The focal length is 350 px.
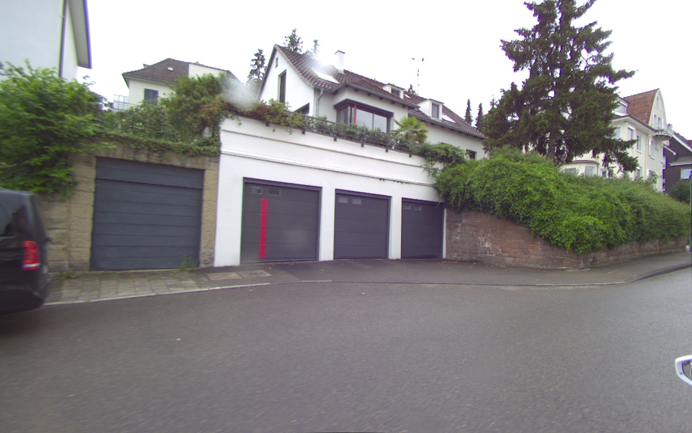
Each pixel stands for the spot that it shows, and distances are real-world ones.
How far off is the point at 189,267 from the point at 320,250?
420 cm

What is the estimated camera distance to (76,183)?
8.33 m

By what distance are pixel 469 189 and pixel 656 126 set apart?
3590 cm

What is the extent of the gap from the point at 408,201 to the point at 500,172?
143 inches

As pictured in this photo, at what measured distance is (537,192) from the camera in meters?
12.0

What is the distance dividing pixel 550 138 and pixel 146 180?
1912cm

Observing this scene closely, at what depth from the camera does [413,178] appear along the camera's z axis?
47.7ft

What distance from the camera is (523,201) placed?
40.0ft

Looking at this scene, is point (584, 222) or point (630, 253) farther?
point (630, 253)

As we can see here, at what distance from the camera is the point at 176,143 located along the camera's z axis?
952cm

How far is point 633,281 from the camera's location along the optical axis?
8.74 m

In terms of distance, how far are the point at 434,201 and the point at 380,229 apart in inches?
130

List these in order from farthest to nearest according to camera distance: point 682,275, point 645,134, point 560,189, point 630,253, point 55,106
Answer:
point 645,134
point 630,253
point 560,189
point 682,275
point 55,106

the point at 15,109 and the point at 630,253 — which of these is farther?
the point at 630,253

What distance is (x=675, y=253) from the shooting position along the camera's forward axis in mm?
14304

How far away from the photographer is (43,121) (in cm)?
773

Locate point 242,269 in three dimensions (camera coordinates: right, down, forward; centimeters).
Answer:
(-279, 127, 937)

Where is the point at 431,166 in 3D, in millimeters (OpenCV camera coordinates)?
(3579, -2182, 15250)

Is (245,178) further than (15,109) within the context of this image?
Yes

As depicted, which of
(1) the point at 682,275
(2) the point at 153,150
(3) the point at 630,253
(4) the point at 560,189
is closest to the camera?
(2) the point at 153,150

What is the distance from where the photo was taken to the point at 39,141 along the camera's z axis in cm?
780

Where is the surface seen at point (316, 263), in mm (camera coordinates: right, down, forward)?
(-973, 1286, 10653)

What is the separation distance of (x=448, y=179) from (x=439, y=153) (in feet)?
7.27
